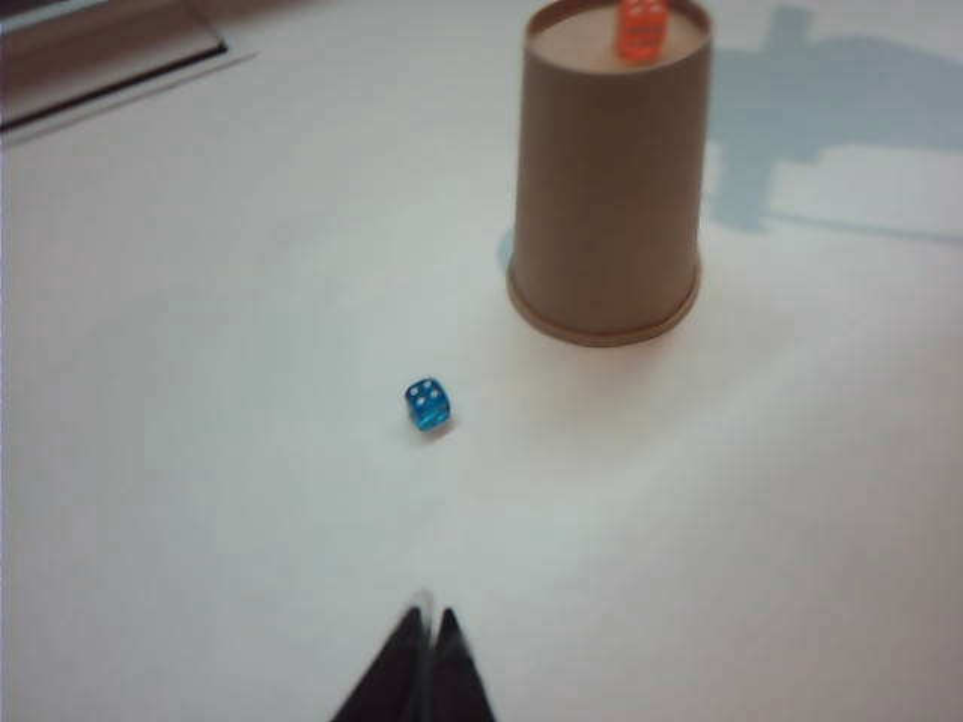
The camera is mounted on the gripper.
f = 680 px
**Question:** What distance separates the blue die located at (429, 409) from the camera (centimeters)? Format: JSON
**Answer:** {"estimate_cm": 21.8}

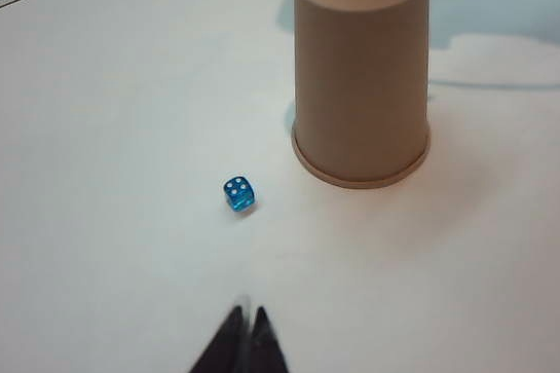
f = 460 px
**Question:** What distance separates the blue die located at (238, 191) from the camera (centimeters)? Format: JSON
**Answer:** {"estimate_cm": 21.9}

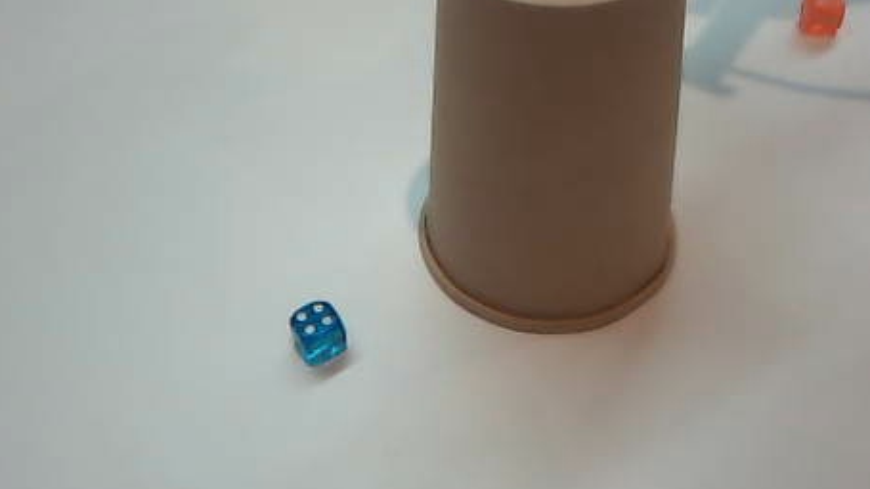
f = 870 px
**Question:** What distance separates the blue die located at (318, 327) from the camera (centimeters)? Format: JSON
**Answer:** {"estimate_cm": 21.9}

